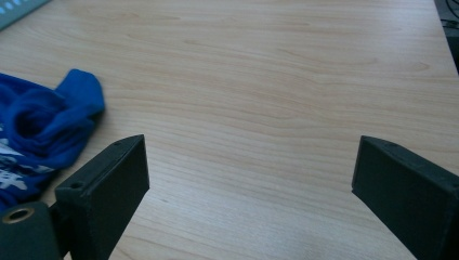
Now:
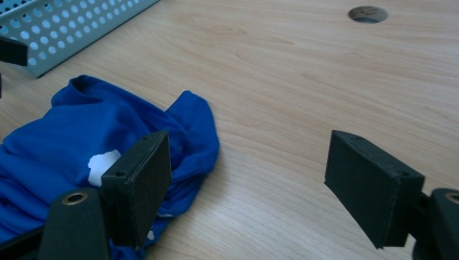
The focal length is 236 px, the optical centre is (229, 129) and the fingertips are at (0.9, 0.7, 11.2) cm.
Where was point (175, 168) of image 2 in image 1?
[46, 125]
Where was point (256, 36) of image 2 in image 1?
[147, 17]
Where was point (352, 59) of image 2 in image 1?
[227, 23]
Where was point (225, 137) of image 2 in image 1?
[112, 101]
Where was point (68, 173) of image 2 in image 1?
out of view
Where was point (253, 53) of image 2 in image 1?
[143, 31]
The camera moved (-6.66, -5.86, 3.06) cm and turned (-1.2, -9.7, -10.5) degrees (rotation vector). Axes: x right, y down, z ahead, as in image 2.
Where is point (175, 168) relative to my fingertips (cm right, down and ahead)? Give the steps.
Match in image 1: (46, 125)
Lens distortion: small
Without the rotation = (46, 125) rotated by (1.2, 9.7, 10.5) degrees = (106, 94)
Parallax in y = 94 - 168 = -74 px
Pixels from centre = 94 - 129 = -35 px
Depth = (focal length × move down - pixels from centre × move ahead) / parallax = (236 × (-5.86) - (-35) × 3.06) / (-74) = (-1382.96 - (-107.1)) / (-74) = -1275.86 / (-74) = 17.2 cm
Right of the camera = (x - centre x) × depth / focal length = (175 - 229) × 17.2 / 236 = -3.9 cm
Down from the camera = (y - centre y) × depth / focal length = (168 - 129) × 17.2 / 236 = 2.8 cm
Offset = (right, down, depth) - fingertips = (-3.9, 2.8, 17.2) - (0.9, 0.7, 11.2) = (-4.8, 2.1, 6.0) cm
Between the fingers? no
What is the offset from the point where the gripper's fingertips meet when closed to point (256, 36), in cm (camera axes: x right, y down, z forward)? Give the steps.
Match in image 1: (147, 17)
Lens distortion: small
Without the rotation = (147, 17) rotated by (1.2, 9.7, 10.5) degrees = (210, 6)
Parallax in x = 210 - 256 = -46 px
Pixels from centre = 210 - 229 = -19 px
Depth = (focal length × move right - pixels from centre × move ahead) / parallax = (236 × (-6.66) - (-19) × 3.06) / (-46) = (-1571.76 - (-58.14)) / (-46) = -1513.62 / (-46) = 32.9 cm
Right of the camera = (x - centre x) × depth / focal length = (256 - 229) × 32.9 / 236 = 3.8 cm
Down from the camera = (y - centre y) × depth / focal length = (36 - 129) × 32.9 / 236 = -13.0 cm
Offset = (right, down, depth) - fingertips = (3.8, -13.0, 32.9) - (0.9, 0.7, 11.2) = (2.9, -13.7, 21.7) cm
Between the fingers? no
